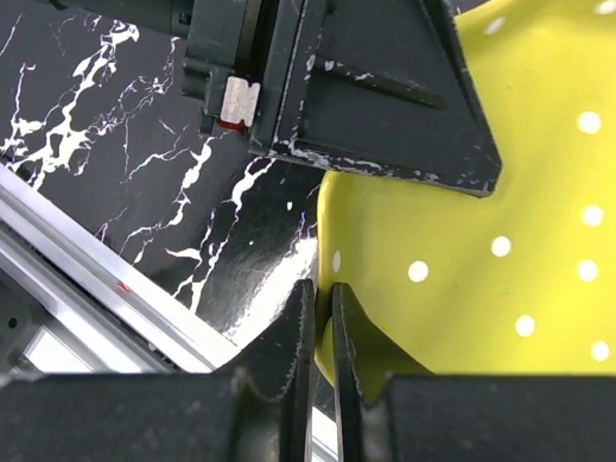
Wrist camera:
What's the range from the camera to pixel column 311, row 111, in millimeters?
117 millimeters

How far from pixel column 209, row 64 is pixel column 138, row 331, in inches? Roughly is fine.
9 inches

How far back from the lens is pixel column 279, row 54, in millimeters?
102 millimeters

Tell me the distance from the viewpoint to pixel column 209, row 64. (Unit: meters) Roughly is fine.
0.10 meters

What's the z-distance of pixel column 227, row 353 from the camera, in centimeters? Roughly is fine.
26 centimeters

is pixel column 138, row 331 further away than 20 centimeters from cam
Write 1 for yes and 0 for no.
1

